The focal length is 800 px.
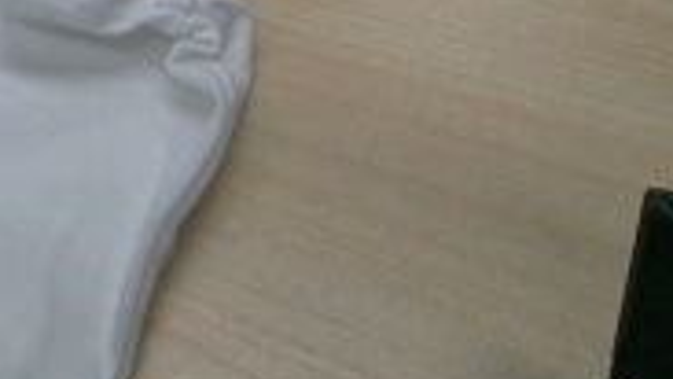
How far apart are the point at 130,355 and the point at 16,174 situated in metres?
0.04

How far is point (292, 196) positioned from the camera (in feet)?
0.44

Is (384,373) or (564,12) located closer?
(384,373)

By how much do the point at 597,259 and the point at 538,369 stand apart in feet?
0.07

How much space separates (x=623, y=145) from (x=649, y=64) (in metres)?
0.02

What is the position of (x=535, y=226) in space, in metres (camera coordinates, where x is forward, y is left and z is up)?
(0.136, -0.031, -0.006)

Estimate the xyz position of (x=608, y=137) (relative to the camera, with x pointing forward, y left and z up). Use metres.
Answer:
(0.147, -0.045, 0.009)

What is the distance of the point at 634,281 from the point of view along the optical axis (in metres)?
0.10

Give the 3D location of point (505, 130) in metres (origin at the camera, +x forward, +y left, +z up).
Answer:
(0.146, -0.028, 0.010)

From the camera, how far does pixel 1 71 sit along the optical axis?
142 millimetres

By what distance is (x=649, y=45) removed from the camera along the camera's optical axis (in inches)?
6.31

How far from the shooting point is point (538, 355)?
0.405ft

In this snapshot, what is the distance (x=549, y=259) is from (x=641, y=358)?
0.125 feet

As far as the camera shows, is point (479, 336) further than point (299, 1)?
No

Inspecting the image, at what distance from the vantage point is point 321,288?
125 millimetres

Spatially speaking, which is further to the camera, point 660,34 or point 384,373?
point 660,34

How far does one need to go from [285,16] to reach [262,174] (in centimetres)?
3.8

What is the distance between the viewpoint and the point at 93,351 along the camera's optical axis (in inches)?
4.48

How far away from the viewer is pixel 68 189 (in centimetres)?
12.9

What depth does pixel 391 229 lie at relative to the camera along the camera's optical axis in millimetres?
132
